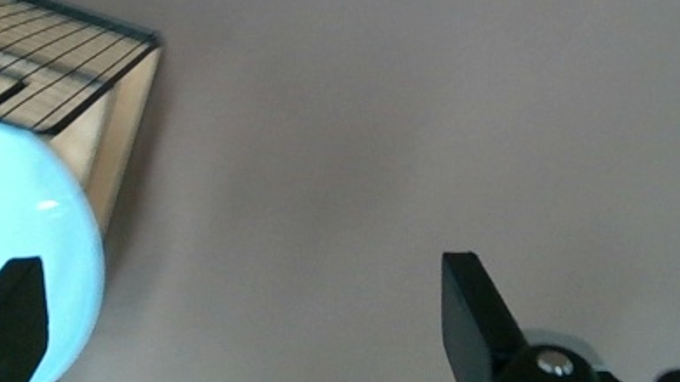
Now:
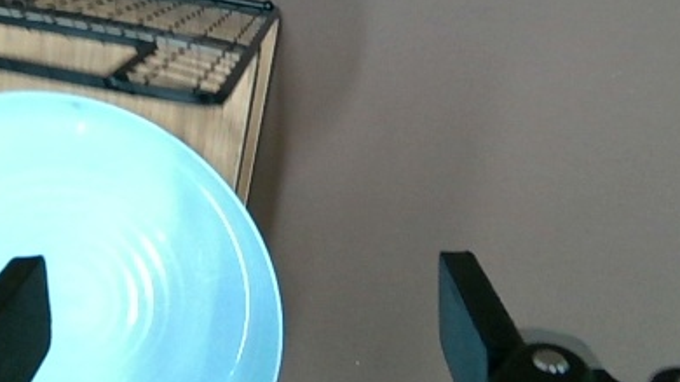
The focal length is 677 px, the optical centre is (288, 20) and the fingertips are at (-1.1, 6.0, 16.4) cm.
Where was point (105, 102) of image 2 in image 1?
out of view
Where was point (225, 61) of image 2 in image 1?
[77, 98]
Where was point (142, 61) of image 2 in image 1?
[12, 95]
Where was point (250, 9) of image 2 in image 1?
[138, 37]
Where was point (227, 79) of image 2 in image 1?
[66, 117]
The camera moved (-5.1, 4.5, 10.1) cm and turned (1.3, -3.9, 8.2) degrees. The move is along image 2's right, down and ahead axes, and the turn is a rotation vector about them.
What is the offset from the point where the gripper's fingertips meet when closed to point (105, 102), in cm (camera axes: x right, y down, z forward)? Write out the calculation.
Same point in image 1: out of view, so can't triangulate
Depth ≈ 24.9 cm
Right of the camera = (x − centre x) × depth / focal length = (105 − 288) × 24.9 / 677 = -6.7 cm
Down from the camera = (y − centre y) × depth / focal length = (102 − 20) × 24.9 / 677 = 3.0 cm
Offset = (right, down, depth) − fingertips = (-6.7, 3.0, 24.9) − (-1.1, 6.0, 16.4) = (-5.6, -3.0, 8.5) cm
Would the fingertips close on that exact spot? no
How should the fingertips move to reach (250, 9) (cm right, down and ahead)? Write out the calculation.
Same point in image 1: (138, 37)
Lens distortion: small
Without the rotation = (138, 37) rotated by (-1.3, 3.9, -8.2) degrees = (190, 70)
Parallax in y = 70 − 9 = 61 px
Pixels from centre = 70 − 20 = 50 px
Depth = (focal length × move down − pixels from centre × move ahead) / parallax = (677 × 4.5 − 50 × 10.1) / 61 = (3046.5 − 505) / 61 = 2541.5 / 61 = 41.7 cm
Right of the camera = (x − centre x) × depth / focal length = (250 − 288) × 41.7 / 677 = -2.3 cm
Down from the camera = (y − centre y) × depth / focal length = (9 − 20) × 41.7 / 677 = -0.7 cm
Offset = (right, down, depth) − fingertips = (-2.3, -0.7, 41.7) − (-1.1, 6.0, 16.4) = (-1.2, -6.7, 25.3) cm
Would the fingertips close on that exact spot? no
